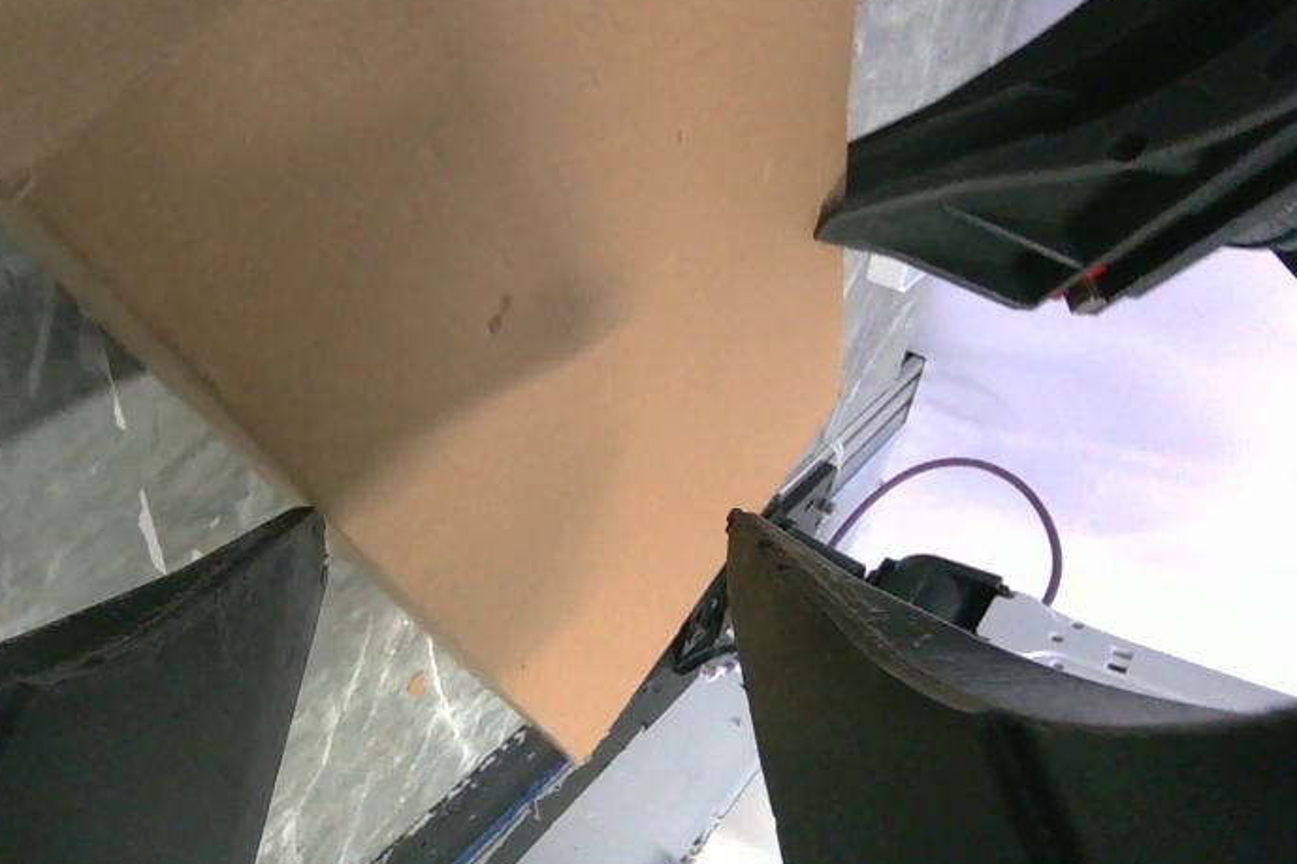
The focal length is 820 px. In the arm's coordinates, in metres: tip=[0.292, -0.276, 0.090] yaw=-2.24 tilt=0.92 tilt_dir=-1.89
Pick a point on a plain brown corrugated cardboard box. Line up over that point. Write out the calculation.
Plain brown corrugated cardboard box: pixel (416, 198)
Going straight down, the gripper lands at: (441, 476)
Gap right in the picture ≈ 0.001 m
Gap up in the picture ≈ 0.055 m
Picture right, in the arm's axes = (cos(yaw), sin(yaw)) = (cos(-2.24), sin(-2.24)) = (-0.620, -0.784)
Picture up, in the arm's axes = (-sin(yaw), cos(yaw)) = (0.784, -0.620)
Move = gap right × picture right + gap up × picture up = 0.001 × (-0.620, -0.784) + 0.055 × (0.784, -0.620) = (0.042, -0.035) m
Goal = tip + move = (0.292, -0.276) + (0.042, -0.035) = (0.334, -0.311) m
Distance to move = √(0.042² + (-0.035)²) = 0.055 m
Lined up before the move (within 0.02 m)? 0.055 ≥ 0.02, so no
